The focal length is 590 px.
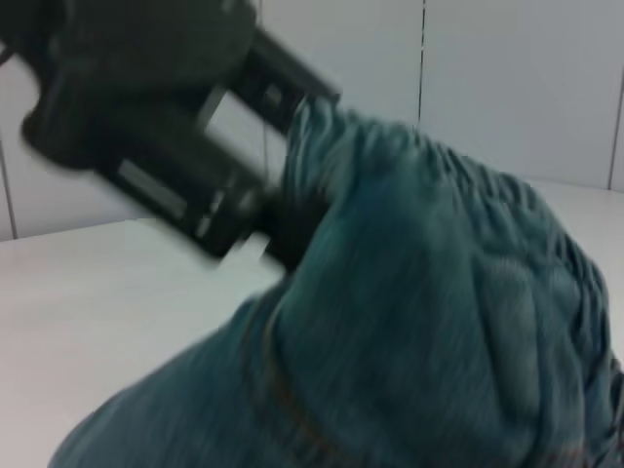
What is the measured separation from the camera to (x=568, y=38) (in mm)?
1001

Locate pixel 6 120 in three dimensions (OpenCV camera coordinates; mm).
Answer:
(-375, -138, 716)

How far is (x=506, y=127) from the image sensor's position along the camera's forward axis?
1.108 metres

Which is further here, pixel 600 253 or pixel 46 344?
pixel 600 253

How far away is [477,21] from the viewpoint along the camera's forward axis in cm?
110.9

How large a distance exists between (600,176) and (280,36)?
1.908ft

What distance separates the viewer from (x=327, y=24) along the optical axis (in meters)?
0.999

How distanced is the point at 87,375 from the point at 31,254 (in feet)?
1.085

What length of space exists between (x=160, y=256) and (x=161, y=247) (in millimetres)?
42

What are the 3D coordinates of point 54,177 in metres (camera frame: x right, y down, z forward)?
(-0.341, -0.074, 0.769)

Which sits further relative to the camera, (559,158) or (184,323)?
(559,158)

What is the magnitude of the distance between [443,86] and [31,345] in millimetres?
947

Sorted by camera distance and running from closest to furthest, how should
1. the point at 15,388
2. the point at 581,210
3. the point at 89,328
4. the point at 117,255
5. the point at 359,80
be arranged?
1. the point at 15,388
2. the point at 89,328
3. the point at 117,255
4. the point at 581,210
5. the point at 359,80

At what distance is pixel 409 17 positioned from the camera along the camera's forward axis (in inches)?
44.26

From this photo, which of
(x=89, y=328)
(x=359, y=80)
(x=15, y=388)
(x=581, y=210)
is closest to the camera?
(x=15, y=388)

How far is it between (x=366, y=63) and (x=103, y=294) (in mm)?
701

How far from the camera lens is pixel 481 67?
3.679ft

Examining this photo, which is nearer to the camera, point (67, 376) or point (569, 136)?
point (67, 376)

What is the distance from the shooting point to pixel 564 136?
1037 millimetres

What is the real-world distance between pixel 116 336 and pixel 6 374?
0.082 metres

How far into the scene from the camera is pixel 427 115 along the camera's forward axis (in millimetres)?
1224

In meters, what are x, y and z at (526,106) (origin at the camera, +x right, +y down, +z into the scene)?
(0.376, -0.232, 1.073)

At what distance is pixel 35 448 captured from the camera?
0.329 meters
